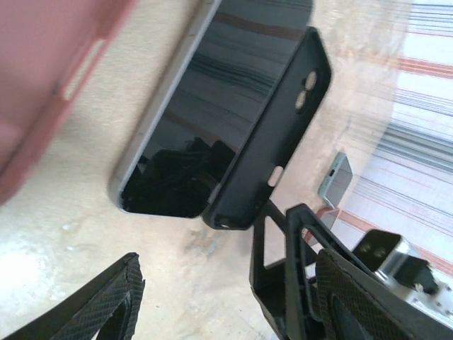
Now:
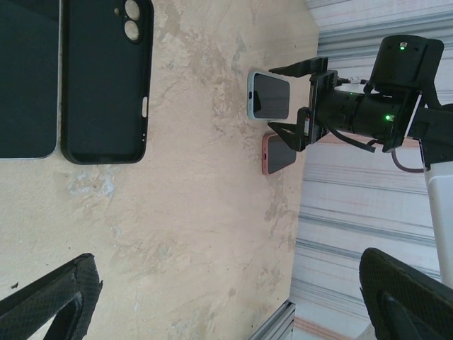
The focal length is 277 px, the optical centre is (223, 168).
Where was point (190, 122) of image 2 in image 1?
[288, 191]
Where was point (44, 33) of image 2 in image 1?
[258, 94]
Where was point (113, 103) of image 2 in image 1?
[259, 167]
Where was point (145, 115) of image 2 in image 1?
[270, 182]
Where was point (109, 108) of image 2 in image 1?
[254, 171]
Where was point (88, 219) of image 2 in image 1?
[184, 278]
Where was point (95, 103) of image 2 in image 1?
[249, 166]
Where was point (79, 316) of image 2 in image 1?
on the gripper
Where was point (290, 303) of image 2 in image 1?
out of view
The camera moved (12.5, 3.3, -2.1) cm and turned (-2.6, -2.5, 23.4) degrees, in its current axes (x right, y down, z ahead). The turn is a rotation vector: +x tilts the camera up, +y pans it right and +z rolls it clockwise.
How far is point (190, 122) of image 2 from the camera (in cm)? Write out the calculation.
Same point in image 1: (288, 191)
Lens distortion: small
Corrected for the turn = (288, 191) rotated by (2.6, 2.5, -23.4) degrees = (302, 148)
Shift in x = 302 - 190 = 112 px
Pixels from centre = 302 - 223 = 79 px
Depth = (focal length * move right - pixels from centre * move ahead) / shift = (277 * 12.5 - 79 * (-2.1)) / 112 = (3462.5 - (-165.9)) / 112 = 3628.4 / 112 = 32.4 cm
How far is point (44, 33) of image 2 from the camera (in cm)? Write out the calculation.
Same point in image 1: (258, 94)
Lens distortion: small
Corrected for the turn = (258, 94) rotated by (2.6, 2.5, -23.4) degrees = (235, 70)
Shift in x = 235 - 44 = 191 px
Pixels from centre = 235 - 223 = 12 px
Depth = (focal length * move right - pixels from centre * move ahead) / shift = (277 * 12.5 - 12 * (-2.1)) / 191 = (3462.5 - (-25.2)) / 191 = 3487.7 / 191 = 18.3 cm
